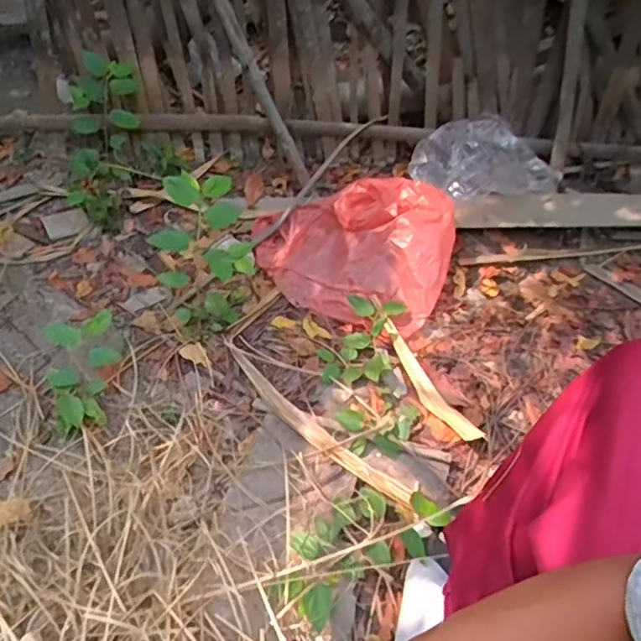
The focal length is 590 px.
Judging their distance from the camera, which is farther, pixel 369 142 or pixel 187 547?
pixel 369 142

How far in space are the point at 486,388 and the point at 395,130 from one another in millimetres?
686

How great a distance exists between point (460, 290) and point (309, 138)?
54.1 centimetres

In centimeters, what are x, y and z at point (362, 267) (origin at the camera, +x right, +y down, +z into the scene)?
(7.9, -10.2, 112.4)

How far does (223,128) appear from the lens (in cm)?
135.7

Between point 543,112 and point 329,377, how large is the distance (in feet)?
2.666

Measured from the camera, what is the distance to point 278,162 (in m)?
1.416

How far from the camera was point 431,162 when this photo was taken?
1.310 m

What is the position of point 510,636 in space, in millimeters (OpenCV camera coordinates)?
(121, 201, 376)

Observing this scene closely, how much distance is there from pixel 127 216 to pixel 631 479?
111.9 cm

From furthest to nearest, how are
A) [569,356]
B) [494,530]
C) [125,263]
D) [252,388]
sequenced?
[125,263] → [569,356] → [252,388] → [494,530]

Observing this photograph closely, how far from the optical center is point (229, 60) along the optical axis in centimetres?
126.9

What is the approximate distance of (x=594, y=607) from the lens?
0.384m

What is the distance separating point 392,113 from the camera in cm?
136.6

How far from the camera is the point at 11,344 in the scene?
0.999 metres

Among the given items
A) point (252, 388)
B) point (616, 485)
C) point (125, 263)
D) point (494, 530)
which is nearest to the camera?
point (616, 485)

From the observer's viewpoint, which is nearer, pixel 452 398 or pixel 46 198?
pixel 452 398

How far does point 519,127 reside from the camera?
135.9 centimetres

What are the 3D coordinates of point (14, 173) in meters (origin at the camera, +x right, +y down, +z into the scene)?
(-0.685, -0.330, 1.322)

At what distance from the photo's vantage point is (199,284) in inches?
44.58

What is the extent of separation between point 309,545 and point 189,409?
30.7 centimetres

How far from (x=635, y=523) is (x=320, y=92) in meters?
1.112

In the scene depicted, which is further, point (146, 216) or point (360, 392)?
point (146, 216)
